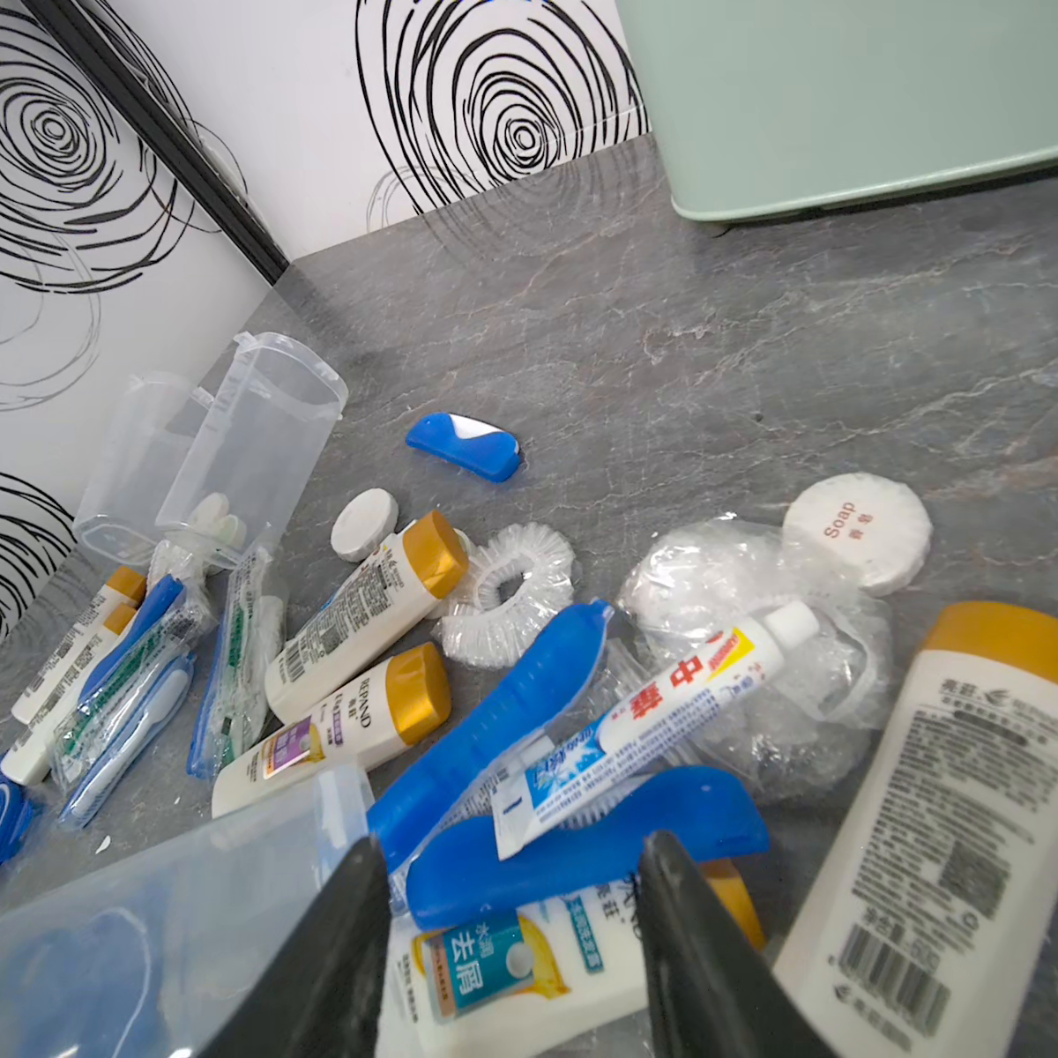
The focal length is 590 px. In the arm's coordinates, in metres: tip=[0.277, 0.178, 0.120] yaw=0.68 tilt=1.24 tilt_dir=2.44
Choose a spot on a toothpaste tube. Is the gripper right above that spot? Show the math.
Toothpaste tube: pixel (644, 723)
Where the gripper would land: (706, 965)
Offset right in the image ≈ 0.013 m (as if seen from straight overhead; perspective puts the point's pixel left of the landing spot)
Offset up in the image ≈ 0.034 m
Image right, in the arm's axes = (cos(yaw), sin(yaw)) = (cos(0.68), sin(0.68)) = (0.778, 0.629)
Image up, in the arm's axes = (-sin(yaw), cos(yaw)) = (-0.629, 0.778)
Move = offset right × image right + offset up × image up = 0.013 × (0.778, 0.629) + 0.034 × (-0.629, 0.778) = (-0.011, 0.035) m
Target = tip + move = (0.277, 0.178) + (-0.011, 0.035) = (0.266, 0.213) m
Distance to move = √((-0.011)² + 0.035²) = 0.037 m
Lined up (within 0.02 m)? 0.037 ≥ 0.02, so no
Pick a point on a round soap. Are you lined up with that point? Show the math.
Round soap: pixel (855, 531)
Where the gripper would land: (706, 965)
Offset right in the image ≈ 0.079 m
Offset up in the image ≈ 0.109 m
Image right, in the arm's axes = (cos(yaw), sin(yaw)) = (cos(0.68), sin(0.68)) = (0.778, 0.629)
Image up, in the arm's axes = (-sin(yaw), cos(yaw)) = (-0.629, 0.778)
Move = offset right × image right + offset up × image up = 0.079 × (0.778, 0.629) + 0.109 × (-0.629, 0.778) = (-0.007, 0.134) m
Target = tip + move = (0.277, 0.178) + (-0.007, 0.134) = (0.270, 0.312) m
Distance to move = √((-0.007)² + 0.134²) = 0.134 m
Lined up (within 0.02 m)? 0.134 ≥ 0.02, so no
